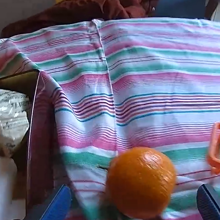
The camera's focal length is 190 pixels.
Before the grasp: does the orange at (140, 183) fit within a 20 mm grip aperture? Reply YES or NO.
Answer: NO
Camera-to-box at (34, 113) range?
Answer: It's roughly 137 mm from the lens.
